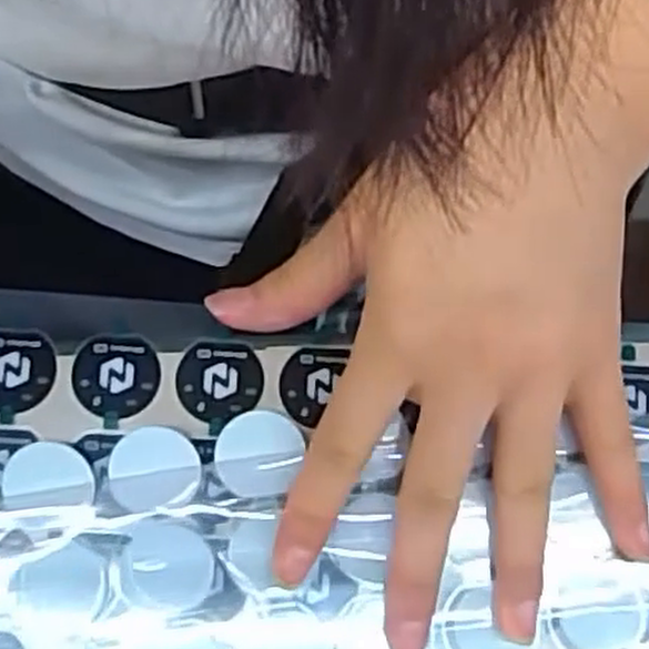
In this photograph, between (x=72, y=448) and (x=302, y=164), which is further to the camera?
(x=302, y=164)

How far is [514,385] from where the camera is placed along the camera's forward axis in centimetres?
22.3

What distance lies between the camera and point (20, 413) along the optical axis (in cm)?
24.9

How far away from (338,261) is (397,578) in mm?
86

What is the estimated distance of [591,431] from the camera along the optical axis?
0.236 m

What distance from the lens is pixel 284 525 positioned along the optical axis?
236 mm

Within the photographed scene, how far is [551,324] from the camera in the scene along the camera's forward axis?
0.217 metres

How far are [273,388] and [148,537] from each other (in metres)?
0.054

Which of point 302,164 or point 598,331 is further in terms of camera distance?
point 302,164

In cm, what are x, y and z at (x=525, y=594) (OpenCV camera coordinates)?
(5.3, 7.2, 23.1)

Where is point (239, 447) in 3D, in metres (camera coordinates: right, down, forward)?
(-0.024, 0.035, 0.246)

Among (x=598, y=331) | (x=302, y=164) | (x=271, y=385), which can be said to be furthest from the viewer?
(x=302, y=164)

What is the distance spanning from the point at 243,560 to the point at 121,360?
2.59 inches

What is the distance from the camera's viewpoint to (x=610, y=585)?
0.237 metres

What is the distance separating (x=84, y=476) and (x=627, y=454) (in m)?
0.148

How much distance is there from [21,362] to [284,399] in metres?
0.075

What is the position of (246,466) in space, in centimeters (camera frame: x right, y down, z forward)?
(-2.2, 4.0, 24.5)

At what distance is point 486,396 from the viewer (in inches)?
8.84

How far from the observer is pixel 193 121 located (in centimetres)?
29.5

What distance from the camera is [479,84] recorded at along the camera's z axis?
0.150 meters

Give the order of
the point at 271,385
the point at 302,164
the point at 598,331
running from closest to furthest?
the point at 598,331 → the point at 271,385 → the point at 302,164

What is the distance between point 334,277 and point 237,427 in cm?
4.9
